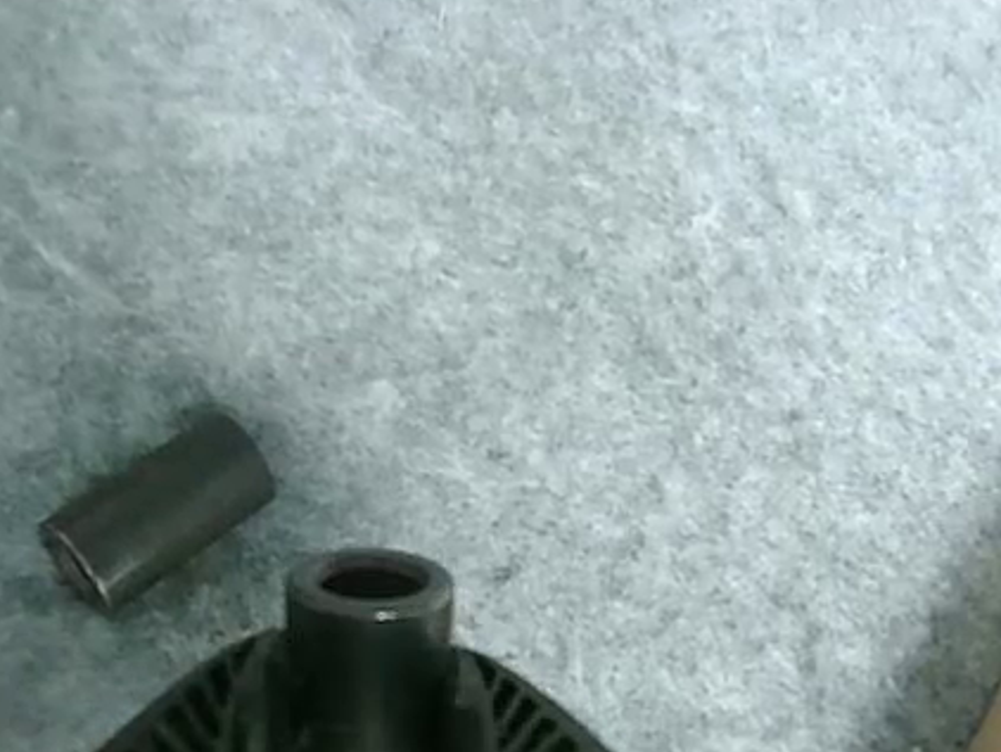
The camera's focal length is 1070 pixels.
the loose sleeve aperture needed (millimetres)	17
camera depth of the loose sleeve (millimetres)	165
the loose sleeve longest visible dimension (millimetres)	36
